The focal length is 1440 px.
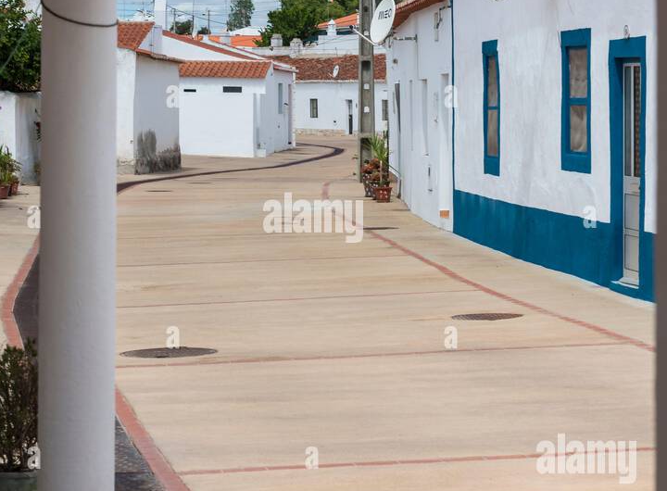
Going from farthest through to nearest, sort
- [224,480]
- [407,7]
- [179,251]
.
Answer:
[407,7] > [179,251] > [224,480]

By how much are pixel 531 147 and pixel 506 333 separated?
6892 millimetres

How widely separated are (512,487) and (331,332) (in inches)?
243

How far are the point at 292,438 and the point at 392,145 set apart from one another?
89.9 ft

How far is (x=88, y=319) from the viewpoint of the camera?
5.00 m

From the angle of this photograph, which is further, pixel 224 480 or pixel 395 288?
pixel 395 288

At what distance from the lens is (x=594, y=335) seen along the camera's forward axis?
13.7 m

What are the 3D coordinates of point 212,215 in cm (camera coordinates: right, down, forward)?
(-245, -61, 2924)

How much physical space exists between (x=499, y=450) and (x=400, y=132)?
2523 centimetres

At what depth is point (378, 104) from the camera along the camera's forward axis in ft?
207

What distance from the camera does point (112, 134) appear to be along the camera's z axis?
511cm

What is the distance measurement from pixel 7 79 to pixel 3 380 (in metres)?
30.6

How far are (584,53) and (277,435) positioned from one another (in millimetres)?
10232

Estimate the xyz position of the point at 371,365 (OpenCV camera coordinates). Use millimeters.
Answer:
(330, 1030, 12378)

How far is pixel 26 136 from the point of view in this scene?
38.0 meters

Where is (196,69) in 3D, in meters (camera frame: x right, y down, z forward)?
(-5.81, -7.46, 61.29)

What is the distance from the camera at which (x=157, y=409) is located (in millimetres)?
10892

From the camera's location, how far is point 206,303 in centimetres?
1669

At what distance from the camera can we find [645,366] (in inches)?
474

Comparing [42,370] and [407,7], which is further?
[407,7]

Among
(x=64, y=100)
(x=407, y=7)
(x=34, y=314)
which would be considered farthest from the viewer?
(x=407, y=7)

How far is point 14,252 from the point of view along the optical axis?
22494 millimetres

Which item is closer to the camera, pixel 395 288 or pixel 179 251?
pixel 395 288
